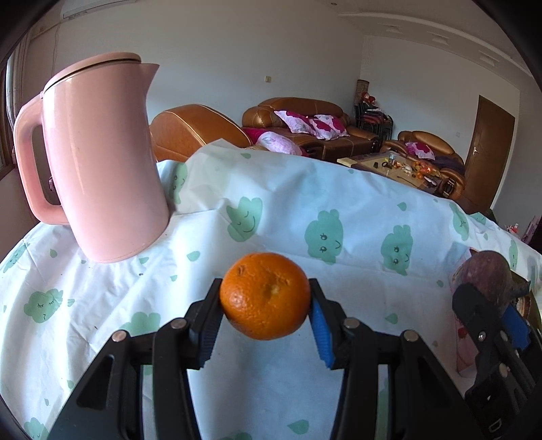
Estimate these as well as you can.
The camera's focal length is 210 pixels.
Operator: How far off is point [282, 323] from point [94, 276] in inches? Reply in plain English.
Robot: Point [94, 276] and point [282, 323] are 8.4 inches apart.
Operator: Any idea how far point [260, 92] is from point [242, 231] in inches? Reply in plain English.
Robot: Point [260, 92] and point [242, 231] sit about 106.9 inches from each other.
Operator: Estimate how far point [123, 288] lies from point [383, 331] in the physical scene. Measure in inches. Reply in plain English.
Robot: Straight-line distance, point [383, 331] to point [123, 288]: 9.6 inches.
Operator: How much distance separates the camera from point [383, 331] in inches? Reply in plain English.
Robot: Along the camera's viewing axis, point [383, 331] is 5.6 inches out.
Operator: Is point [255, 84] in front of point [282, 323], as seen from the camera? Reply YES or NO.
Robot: NO
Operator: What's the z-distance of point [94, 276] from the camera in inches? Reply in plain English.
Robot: Measured from the camera, point [94, 276] is 6.6 inches away.
